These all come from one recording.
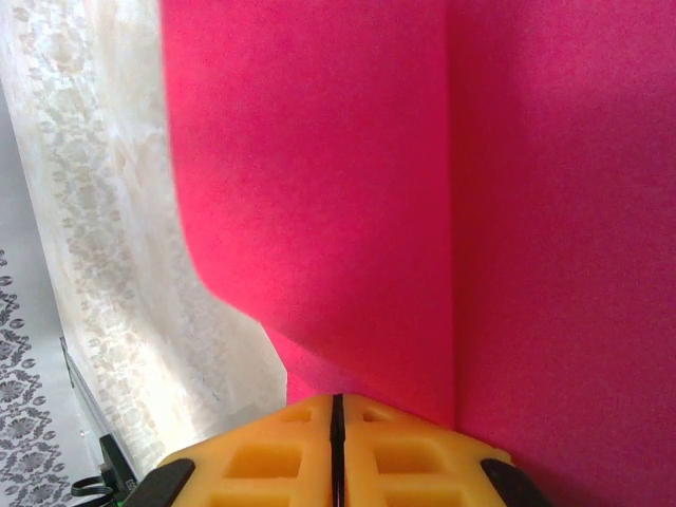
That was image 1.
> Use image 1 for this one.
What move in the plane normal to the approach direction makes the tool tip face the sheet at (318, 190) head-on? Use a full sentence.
Aiming the tool tip at the sheet at (318, 190) without moving forward requires 0.5 cm left and 4.8 cm up.
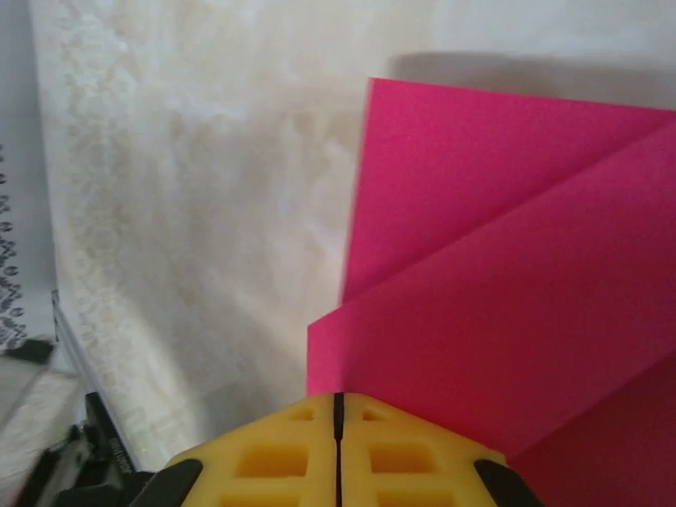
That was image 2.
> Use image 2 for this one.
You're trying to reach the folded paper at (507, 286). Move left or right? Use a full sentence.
In the photo, the folded paper at (507, 286) is found to the right of the gripper.
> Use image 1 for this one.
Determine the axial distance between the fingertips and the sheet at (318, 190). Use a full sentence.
Only counting the approach direction, the sheet at (318, 190) is forward of the fingertip plane by 1.3 cm.
